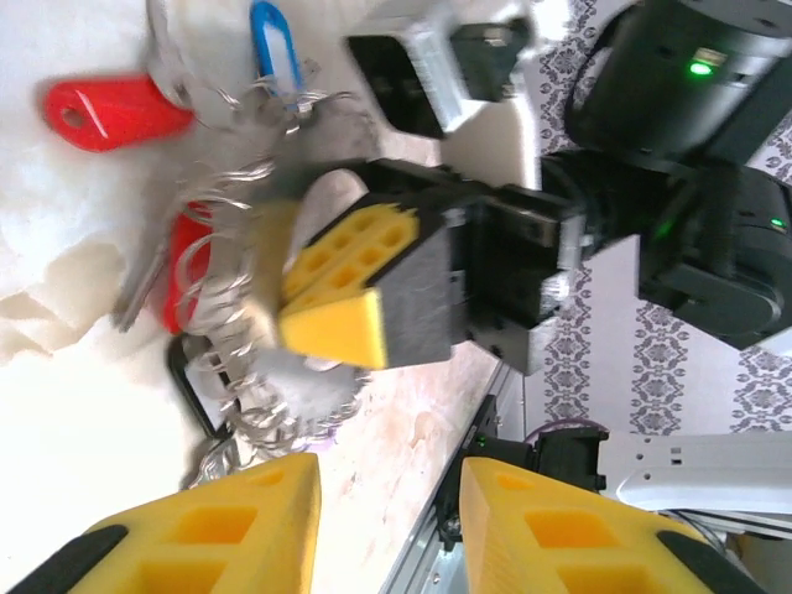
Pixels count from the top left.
Query: If you trim the photo inward from its left edge, which gets cut off first, the blue tag @ x=269, y=37 or the red tag @ x=111, y=109?
Result: The red tag
Query: Suppose a cable pulls the red tag @ x=111, y=109 and the blue tag @ x=269, y=37 toward the lens at the same speed. Does the blue tag @ x=269, y=37 arrive first?
Result: No
Query: Which way would you flick the blue tag @ x=269, y=37, right or left from the camera's view, to widen its gap to the red tag @ x=111, y=109?
Result: Right
